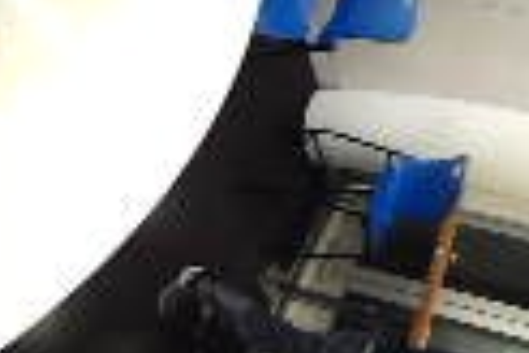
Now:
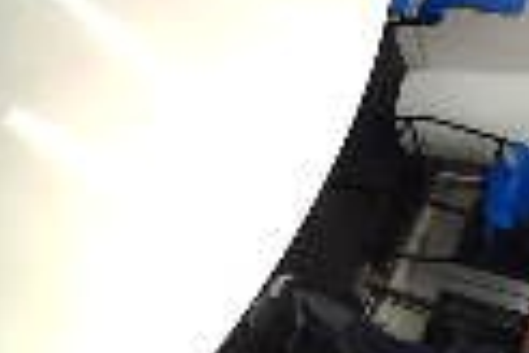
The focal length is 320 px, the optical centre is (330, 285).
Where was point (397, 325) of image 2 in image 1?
[305, 320]
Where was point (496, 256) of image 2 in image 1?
[390, 255]
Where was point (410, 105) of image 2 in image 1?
[315, 121]
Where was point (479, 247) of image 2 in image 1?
[382, 251]
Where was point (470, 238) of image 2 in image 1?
[374, 243]
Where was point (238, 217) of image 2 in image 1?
[121, 183]
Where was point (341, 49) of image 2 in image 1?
[195, 87]
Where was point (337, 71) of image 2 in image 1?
[190, 101]
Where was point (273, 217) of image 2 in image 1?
[142, 186]
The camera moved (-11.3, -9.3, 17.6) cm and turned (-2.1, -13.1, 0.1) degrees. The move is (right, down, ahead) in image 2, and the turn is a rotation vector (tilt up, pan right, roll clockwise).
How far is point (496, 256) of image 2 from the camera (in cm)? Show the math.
Same point in image 1: (390, 255)
Lens distortion: too large to triangulate
Depth: about 233.5 cm
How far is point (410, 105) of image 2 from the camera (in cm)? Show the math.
Same point in image 1: (315, 121)
Lens distortion: too large to triangulate
Depth: about 162.5 cm
